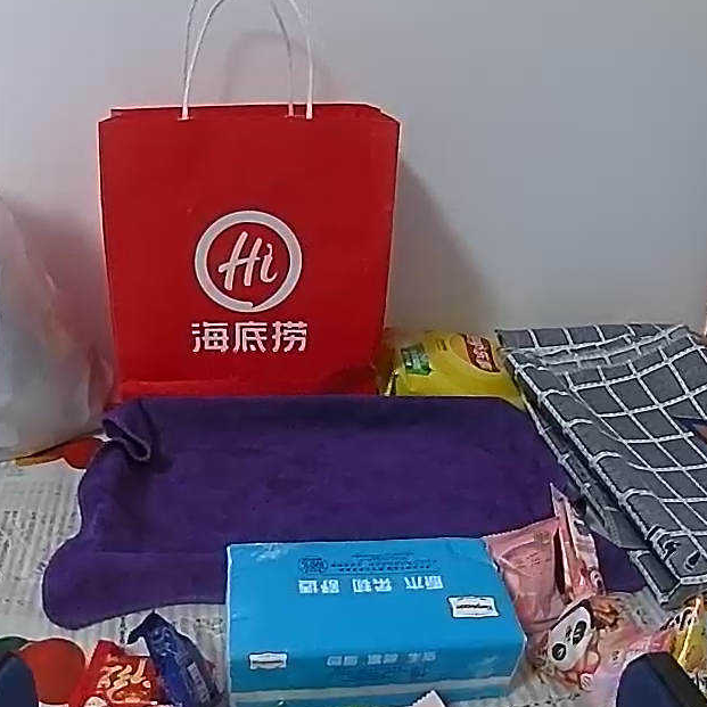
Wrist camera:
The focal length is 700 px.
Based on this photo, what's the distance between the purple towel near (186, 481) and the blue tissue box near (331, 624)? [inches]
Somewhere around 9.1 inches.
Check the length of the blue tissue box. [inches]
I'd put the blue tissue box at 6.0 inches.
What's the camera's distance to the red paper bag near (243, 219)? [inches]
Close to 20.2 inches.
Estimate the distance between the camera and the purple towel. [inches]
I'd estimate 21.2 inches.
Can you estimate how wide the blue tissue box actually is? [inches]
I'd say 3.6 inches.
